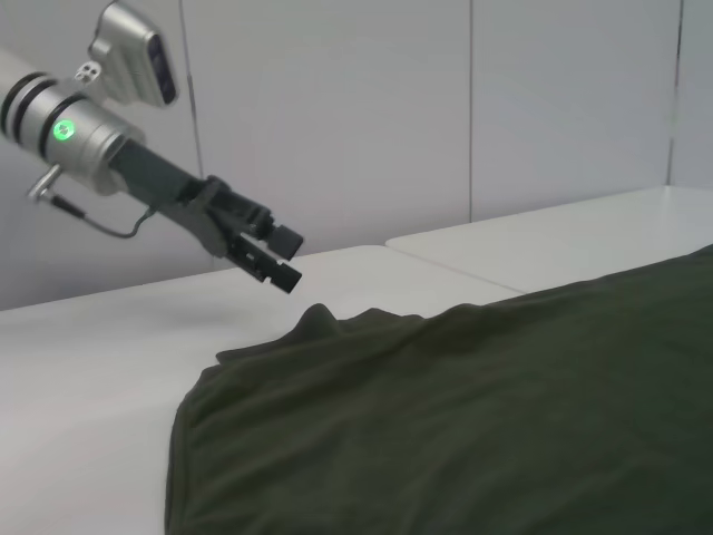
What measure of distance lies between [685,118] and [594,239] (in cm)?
42.2

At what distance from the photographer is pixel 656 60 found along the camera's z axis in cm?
111.5

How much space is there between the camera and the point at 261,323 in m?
0.629

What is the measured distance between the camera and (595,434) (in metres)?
0.401

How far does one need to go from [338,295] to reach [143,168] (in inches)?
9.53

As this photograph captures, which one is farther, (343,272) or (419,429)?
(343,272)

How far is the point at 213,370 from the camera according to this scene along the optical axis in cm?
50.7

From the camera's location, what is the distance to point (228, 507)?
13.59 inches

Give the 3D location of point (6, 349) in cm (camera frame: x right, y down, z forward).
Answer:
(-31.1, 7.0, 59.3)

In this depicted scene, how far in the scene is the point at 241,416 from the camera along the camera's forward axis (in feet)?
1.435

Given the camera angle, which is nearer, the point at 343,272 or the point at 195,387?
the point at 195,387

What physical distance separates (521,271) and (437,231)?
0.240 meters

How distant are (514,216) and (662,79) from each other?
364 millimetres

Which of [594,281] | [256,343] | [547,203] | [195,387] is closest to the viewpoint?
[195,387]

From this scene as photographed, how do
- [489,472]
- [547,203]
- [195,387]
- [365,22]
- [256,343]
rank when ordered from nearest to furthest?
[489,472] < [195,387] < [256,343] < [365,22] < [547,203]

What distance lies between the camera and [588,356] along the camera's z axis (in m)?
0.513

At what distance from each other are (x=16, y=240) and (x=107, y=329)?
0.706ft

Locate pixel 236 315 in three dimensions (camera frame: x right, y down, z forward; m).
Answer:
(-0.123, 0.046, 0.654)

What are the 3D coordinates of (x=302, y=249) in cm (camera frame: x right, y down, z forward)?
(-8.4, -2.7, 92.2)

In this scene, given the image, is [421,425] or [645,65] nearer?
[421,425]

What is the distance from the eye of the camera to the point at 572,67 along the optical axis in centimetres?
105.2

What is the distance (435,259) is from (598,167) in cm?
46.3

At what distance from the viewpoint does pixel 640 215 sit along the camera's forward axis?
38.94 inches
